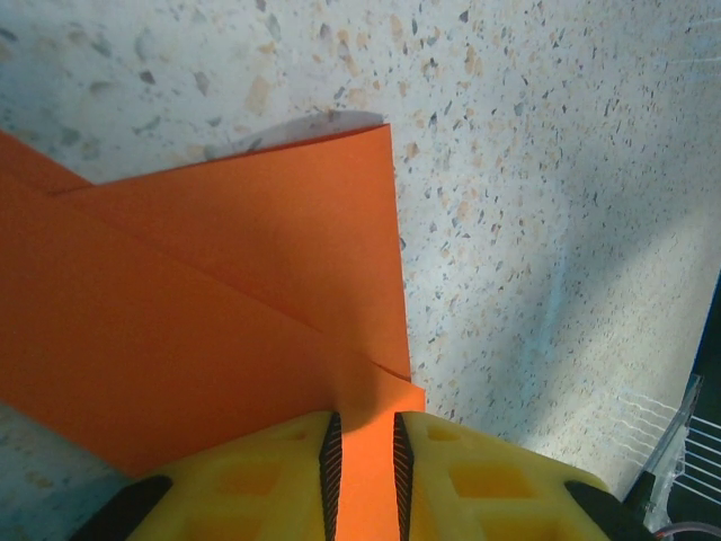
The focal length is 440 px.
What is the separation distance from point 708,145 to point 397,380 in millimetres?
297

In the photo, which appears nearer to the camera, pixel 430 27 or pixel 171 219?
pixel 171 219

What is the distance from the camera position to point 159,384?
0.214 ft

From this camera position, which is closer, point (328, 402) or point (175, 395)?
point (175, 395)

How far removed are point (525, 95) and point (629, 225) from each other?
0.12 m

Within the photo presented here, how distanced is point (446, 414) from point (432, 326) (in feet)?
0.11

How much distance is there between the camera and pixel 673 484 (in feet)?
1.96

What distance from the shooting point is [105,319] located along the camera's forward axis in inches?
2.28

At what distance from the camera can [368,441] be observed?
0.340ft

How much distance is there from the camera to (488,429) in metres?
0.15

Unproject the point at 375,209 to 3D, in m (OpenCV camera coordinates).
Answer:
(0.003, -0.012, 0.087)

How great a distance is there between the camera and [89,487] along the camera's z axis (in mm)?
63

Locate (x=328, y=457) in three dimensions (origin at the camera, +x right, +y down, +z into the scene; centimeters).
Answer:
(-0.6, 3.4, 7.9)

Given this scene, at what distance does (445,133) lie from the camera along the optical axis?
98mm

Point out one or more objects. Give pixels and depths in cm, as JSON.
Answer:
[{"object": "orange paper", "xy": [225, 316], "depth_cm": 7.0}]

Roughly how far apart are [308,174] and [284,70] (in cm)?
1.6

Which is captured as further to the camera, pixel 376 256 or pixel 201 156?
pixel 376 256

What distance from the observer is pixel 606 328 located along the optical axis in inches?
8.72
